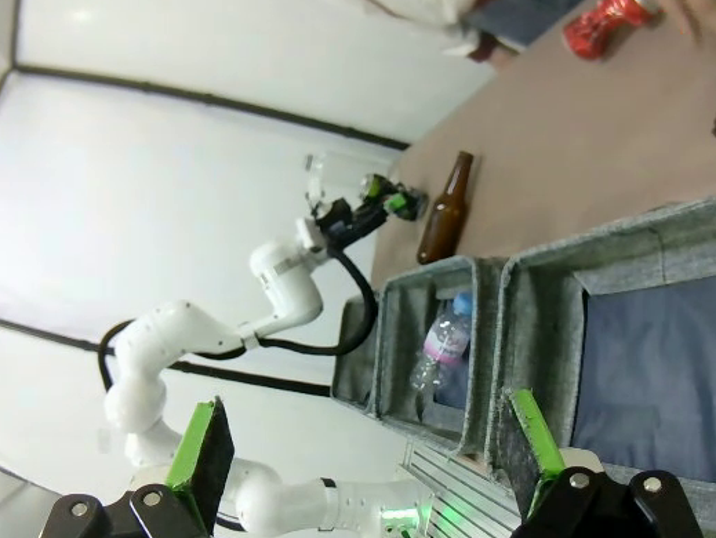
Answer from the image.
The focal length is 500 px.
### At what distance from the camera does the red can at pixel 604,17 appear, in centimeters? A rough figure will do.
43 centimeters

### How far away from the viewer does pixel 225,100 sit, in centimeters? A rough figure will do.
167 centimeters

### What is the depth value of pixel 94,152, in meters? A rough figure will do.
1.47 meters

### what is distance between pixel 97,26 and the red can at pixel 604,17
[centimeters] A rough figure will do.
154 centimeters

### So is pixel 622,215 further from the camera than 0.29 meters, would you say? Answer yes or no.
yes

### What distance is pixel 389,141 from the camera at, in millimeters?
1850 millimeters

